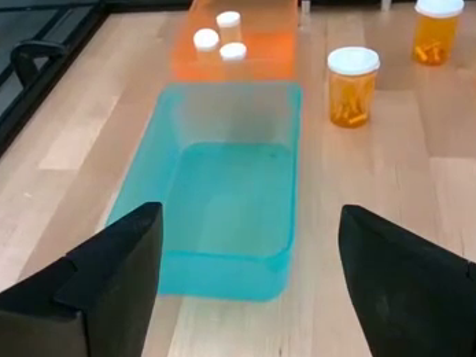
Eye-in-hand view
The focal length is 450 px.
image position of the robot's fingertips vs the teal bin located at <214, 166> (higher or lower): lower
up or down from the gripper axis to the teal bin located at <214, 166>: down
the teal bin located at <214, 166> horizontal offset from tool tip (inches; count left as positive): 0.4
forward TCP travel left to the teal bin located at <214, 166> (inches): 11.6
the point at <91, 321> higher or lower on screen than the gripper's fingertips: lower
